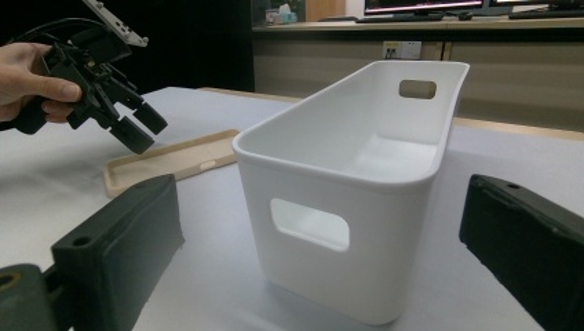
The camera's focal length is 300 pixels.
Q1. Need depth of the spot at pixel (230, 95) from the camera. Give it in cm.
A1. about 60.9 cm

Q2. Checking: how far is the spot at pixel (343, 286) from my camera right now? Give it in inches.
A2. about 6.0 in

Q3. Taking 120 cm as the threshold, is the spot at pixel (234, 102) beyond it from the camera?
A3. no

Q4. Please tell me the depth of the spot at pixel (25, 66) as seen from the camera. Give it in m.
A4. about 0.277 m

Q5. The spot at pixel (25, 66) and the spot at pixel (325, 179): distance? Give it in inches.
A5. about 12.5 in

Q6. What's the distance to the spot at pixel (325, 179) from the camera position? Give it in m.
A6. about 0.125 m

